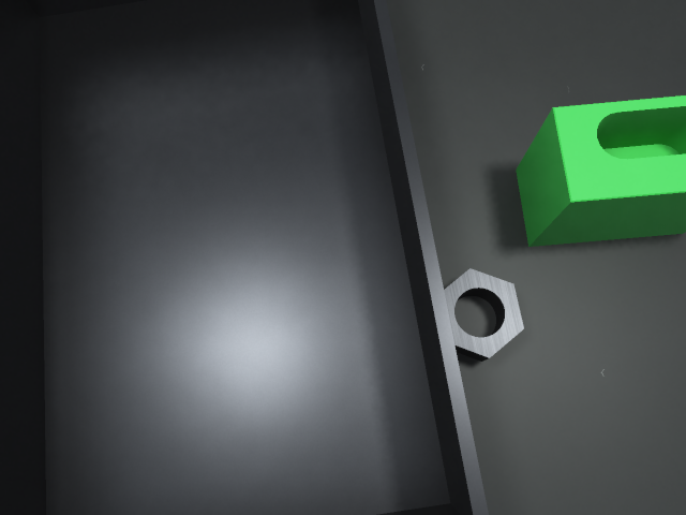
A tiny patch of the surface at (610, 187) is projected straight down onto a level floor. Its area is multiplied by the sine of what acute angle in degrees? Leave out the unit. 90
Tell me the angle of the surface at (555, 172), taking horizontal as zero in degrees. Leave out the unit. 90
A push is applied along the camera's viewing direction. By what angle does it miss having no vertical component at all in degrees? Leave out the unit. 75
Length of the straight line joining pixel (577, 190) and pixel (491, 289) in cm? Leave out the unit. 6.4
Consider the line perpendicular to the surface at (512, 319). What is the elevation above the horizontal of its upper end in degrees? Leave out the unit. 90
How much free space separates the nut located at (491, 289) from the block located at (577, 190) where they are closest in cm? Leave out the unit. 2.8
